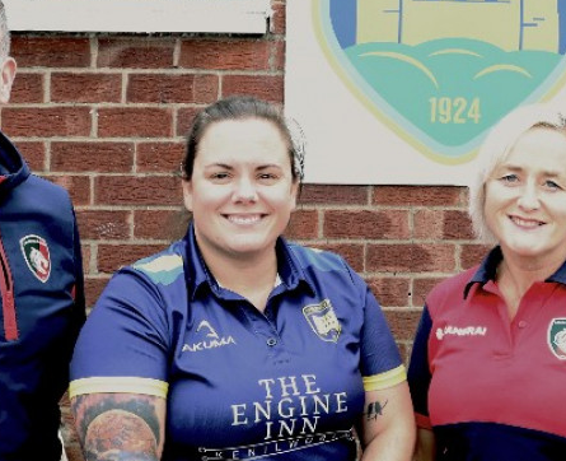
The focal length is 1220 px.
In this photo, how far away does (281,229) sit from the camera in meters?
2.49

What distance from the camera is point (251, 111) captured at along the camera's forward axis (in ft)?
8.13

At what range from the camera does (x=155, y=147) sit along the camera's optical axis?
405cm

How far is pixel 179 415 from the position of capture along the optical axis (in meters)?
2.31

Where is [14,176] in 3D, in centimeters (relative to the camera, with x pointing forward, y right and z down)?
(253, -54, -11)

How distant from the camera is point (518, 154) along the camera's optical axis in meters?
2.42

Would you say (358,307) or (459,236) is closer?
(358,307)

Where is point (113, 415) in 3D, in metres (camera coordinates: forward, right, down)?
(2.27, -0.31, 0.34)

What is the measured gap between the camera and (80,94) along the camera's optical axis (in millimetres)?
4037

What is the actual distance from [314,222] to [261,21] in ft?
2.25

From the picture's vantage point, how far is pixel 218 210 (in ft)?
7.96

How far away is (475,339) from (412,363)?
0.23 meters

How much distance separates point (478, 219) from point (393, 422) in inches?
17.8

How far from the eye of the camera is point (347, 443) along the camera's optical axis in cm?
250

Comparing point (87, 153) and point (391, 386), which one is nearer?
point (391, 386)

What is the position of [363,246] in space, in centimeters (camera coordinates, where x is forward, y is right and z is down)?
(409, 27, 5)

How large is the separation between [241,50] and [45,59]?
64cm

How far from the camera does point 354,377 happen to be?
7.98 feet

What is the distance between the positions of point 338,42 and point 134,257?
3.21 feet

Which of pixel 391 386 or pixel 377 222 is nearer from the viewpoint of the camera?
pixel 391 386

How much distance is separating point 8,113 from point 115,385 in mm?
1963
